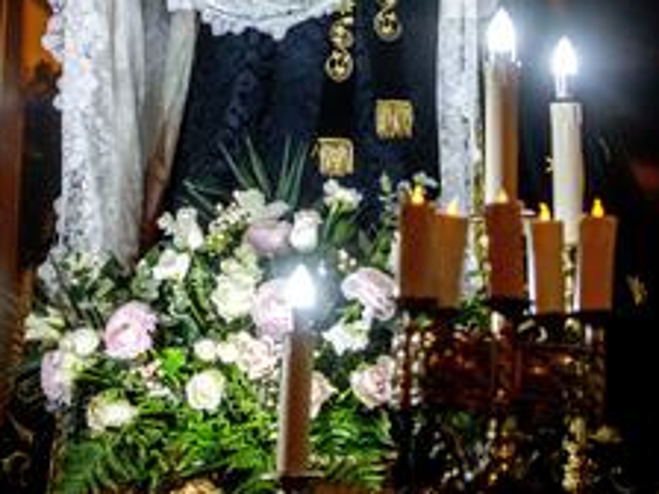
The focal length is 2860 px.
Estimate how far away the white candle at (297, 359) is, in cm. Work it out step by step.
Endpoints: (303, 264), (291, 478)
Actual size ≈ 40.2 cm
Size in pixels = √((303 - 291)² + (478 - 264)²) = 214 px
Distance from the camera = focal length × actual size / size in pixels = 2860 × 40.2 / 214 = 537.3 cm
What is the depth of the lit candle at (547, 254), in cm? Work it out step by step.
Endpoints: (546, 207), (546, 315)
Actual size ≈ 20.3 cm
Size in pixels = 315 - 207 = 108 px
Distance from the camera = focal length × actual size / size in pixels = 2860 × 20.3 / 108 = 537.6 cm
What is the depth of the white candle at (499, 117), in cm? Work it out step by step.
Endpoints: (501, 8), (500, 200)
Actual size ≈ 37.1 cm
Size in pixels = √((501 - 500)² + (200 - 8)²) = 192 px
Distance from the camera = focal length × actual size / size in pixels = 2860 × 37.1 / 192 = 552.6 cm
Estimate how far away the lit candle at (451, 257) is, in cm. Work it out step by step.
Endpoints: (450, 205), (450, 309)
Actual size ≈ 18.7 cm
Size in pixels = 309 - 205 = 104 px
Distance from the camera = focal length × actual size / size in pixels = 2860 × 18.7 / 104 = 514.2 cm
